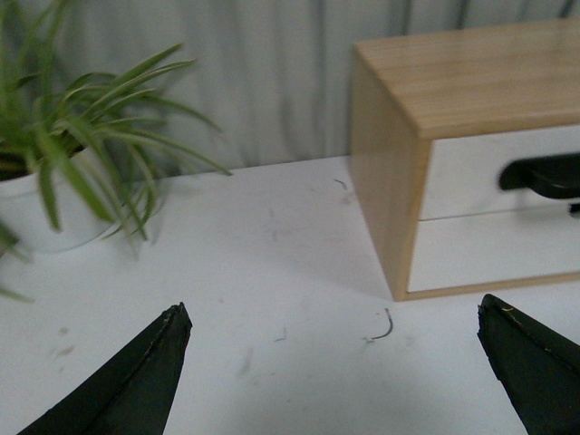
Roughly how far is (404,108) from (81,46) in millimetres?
453

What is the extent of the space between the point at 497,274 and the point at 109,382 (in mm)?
392

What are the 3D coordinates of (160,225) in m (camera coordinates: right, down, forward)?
(-0.189, 0.004, 0.530)

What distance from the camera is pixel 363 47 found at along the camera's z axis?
0.433 metres

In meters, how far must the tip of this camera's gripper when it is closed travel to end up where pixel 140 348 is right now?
0.048

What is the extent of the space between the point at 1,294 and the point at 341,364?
0.421 meters

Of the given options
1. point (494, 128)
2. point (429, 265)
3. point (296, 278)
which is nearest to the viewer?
point (494, 128)

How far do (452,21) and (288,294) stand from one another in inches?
17.17

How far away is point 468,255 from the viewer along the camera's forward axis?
0.347 meters

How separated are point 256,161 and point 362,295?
0.331 metres

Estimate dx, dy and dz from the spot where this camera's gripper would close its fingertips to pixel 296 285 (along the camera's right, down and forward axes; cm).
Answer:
(-0.1, 5.2, 32.2)

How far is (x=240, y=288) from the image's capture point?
0.428m

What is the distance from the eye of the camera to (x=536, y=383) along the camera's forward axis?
79 mm

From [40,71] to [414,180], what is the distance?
1.677 ft

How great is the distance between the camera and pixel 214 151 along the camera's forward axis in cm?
61.4

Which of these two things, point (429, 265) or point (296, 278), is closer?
point (429, 265)

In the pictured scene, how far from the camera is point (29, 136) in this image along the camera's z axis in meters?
0.463

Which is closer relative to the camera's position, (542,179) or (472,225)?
(542,179)

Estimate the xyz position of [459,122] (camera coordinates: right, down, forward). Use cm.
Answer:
(12.3, -7.2, 26.0)

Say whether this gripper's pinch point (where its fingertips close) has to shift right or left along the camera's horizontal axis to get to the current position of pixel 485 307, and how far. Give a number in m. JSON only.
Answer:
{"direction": "right", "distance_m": 0.044}

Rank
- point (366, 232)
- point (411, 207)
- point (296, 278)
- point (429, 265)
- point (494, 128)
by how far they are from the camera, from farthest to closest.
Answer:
point (366, 232), point (296, 278), point (429, 265), point (411, 207), point (494, 128)

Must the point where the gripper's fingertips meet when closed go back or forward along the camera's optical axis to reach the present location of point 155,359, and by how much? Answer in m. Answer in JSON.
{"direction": "back", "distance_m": 0.022}

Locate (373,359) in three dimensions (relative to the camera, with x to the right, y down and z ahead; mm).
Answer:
(80, 130, 344)

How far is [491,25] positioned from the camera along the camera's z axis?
19.58 inches

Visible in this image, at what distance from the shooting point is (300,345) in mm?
362

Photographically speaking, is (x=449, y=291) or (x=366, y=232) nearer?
(x=449, y=291)

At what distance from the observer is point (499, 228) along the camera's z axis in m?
0.325
